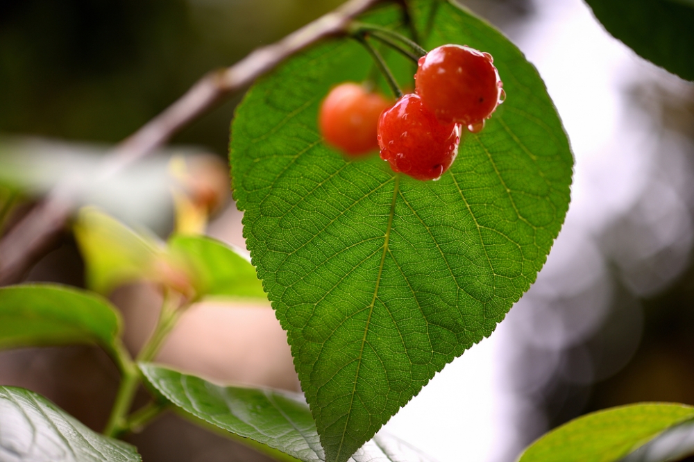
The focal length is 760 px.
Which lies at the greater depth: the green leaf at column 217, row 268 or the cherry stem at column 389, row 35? the green leaf
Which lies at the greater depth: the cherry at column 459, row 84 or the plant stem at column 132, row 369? the plant stem
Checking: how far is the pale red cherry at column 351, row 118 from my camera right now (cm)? 11.3 cm
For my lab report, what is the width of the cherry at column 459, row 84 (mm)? 11 mm
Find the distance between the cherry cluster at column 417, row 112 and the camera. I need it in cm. 9.9 cm
